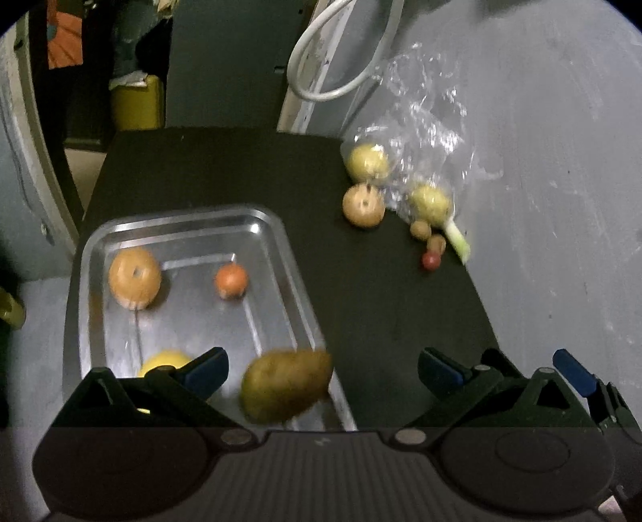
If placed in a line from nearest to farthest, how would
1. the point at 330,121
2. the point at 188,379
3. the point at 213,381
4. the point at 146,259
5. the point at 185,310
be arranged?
1. the point at 188,379
2. the point at 213,381
3. the point at 146,259
4. the point at 185,310
5. the point at 330,121

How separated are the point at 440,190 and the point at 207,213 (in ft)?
0.95

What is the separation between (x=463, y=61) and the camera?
1.076ft

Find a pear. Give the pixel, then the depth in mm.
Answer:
(285, 384), 186 mm

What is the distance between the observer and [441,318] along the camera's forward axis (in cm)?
32.7

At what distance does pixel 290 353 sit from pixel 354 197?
19.9cm

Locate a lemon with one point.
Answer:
(165, 361)

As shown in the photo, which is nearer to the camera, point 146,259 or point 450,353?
point 146,259

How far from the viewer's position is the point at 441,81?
1.035 ft

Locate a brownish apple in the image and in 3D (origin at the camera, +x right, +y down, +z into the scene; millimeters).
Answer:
[135, 277], at (-149, 1, 201)

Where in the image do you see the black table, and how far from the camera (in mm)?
(373,321), 295 mm

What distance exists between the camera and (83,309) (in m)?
0.19

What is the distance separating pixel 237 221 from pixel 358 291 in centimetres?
14.5

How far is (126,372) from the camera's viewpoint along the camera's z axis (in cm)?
19.3

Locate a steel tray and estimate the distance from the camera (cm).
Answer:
[284,246], 28.7 cm

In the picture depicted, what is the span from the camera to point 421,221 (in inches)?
14.53

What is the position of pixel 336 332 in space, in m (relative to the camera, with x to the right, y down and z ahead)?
(0.012, 0.052, 0.276)

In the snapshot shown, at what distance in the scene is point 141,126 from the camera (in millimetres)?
1230

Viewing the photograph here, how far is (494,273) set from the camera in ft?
1.14

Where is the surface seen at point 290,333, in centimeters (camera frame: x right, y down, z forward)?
(-2.9, 5.0, 25.9)

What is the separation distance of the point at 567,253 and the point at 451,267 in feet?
0.54

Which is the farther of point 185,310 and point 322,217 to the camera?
point 322,217
